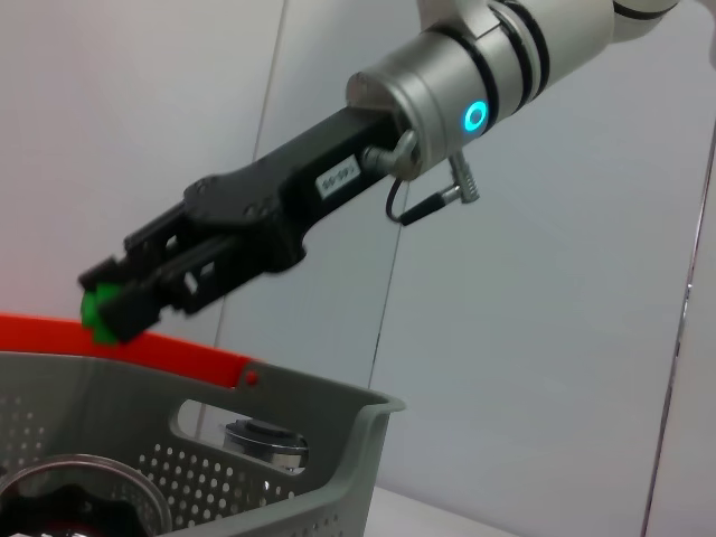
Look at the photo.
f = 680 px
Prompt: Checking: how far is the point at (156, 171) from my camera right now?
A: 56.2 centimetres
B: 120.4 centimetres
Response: A

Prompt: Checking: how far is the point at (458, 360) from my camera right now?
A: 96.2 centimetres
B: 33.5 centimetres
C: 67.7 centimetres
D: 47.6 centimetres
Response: A

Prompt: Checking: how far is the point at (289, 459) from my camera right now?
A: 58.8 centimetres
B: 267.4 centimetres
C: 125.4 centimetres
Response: A

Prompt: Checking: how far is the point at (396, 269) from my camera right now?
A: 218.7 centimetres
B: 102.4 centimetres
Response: B

